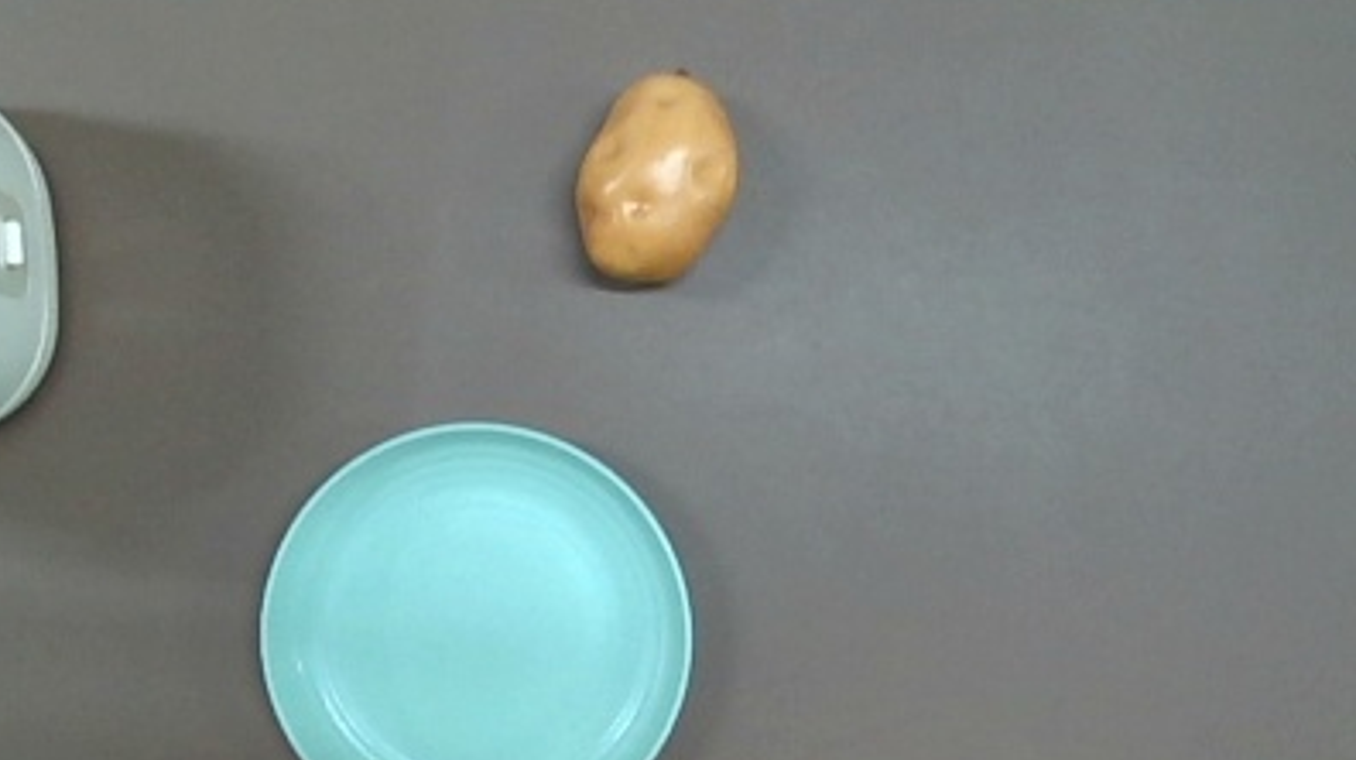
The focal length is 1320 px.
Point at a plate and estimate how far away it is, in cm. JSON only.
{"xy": [477, 628], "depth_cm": 62.5}
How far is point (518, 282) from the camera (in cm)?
62.0
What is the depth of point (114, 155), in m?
0.611
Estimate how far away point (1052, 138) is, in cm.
62.0
